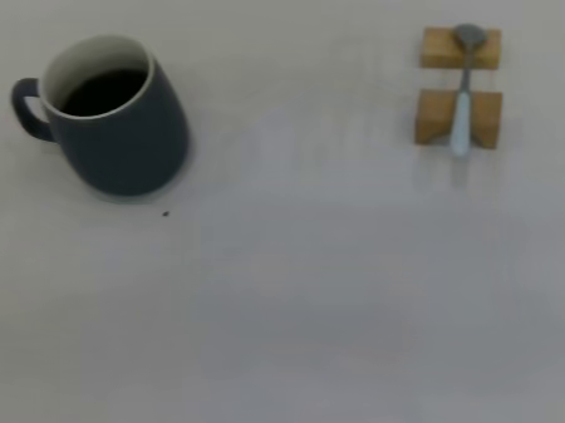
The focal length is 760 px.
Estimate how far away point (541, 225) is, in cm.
53.5
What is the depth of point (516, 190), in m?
0.550
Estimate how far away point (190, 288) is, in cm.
53.9
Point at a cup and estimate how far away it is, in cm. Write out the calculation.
Location: (127, 132)
Opposite edges: (63, 152), (169, 82)
Size in pixels = √((169 - 63)² + (152 - 82)²) = 127 px
Real size ≈ 9.0 cm
Distance from the camera = focal length · real size / size in pixels = 760 · 9.0 / 127 = 53.9 cm
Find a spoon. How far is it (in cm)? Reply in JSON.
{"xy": [462, 106], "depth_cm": 54.1}
